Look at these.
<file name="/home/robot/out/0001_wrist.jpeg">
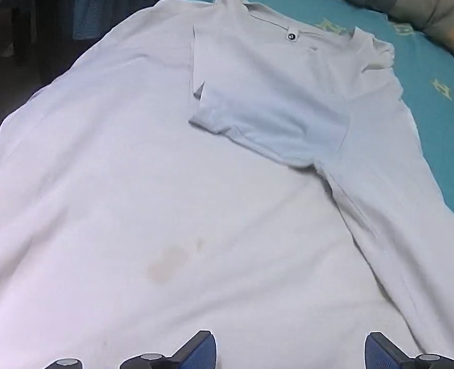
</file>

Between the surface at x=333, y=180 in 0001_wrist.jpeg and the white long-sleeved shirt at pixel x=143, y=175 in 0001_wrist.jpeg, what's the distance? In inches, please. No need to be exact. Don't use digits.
Six inches
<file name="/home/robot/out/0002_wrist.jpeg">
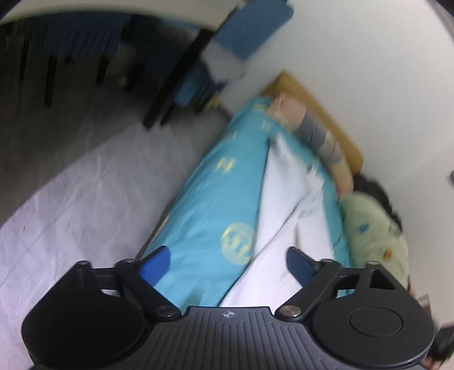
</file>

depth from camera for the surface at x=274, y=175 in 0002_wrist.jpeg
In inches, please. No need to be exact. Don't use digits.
Twenty-two inches
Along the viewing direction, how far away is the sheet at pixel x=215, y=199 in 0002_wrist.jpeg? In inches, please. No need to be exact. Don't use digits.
Sixteen inches
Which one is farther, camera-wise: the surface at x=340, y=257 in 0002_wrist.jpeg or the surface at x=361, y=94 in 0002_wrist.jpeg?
The surface at x=361, y=94 in 0002_wrist.jpeg
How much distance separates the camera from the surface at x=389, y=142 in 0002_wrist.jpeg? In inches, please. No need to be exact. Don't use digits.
Forty-six inches
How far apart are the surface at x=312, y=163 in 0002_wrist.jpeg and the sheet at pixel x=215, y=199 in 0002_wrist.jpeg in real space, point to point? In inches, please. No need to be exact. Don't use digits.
Twenty-six inches
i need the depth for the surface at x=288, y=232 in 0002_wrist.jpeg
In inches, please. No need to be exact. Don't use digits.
Nineteen inches
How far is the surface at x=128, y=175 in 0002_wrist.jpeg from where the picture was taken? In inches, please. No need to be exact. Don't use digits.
Thirty inches
